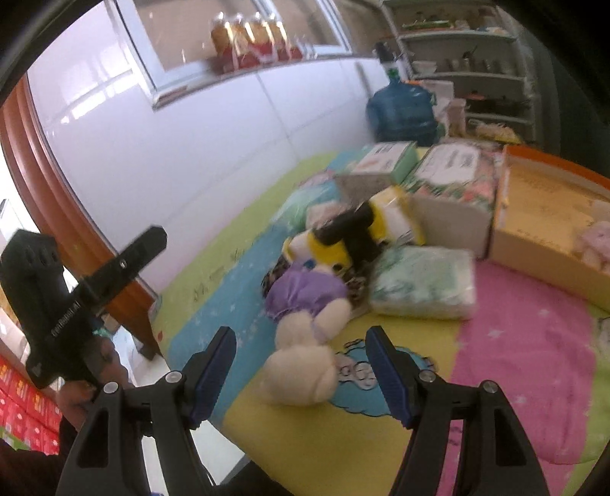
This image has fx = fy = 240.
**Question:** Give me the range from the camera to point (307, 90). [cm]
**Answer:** 53

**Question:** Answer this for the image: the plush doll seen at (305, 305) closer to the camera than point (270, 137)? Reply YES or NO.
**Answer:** YES

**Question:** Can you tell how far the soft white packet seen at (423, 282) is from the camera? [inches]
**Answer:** 6

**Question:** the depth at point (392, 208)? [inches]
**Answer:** 6

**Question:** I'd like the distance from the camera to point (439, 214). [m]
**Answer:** 0.16

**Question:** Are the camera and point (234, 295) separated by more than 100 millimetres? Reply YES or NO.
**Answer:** YES

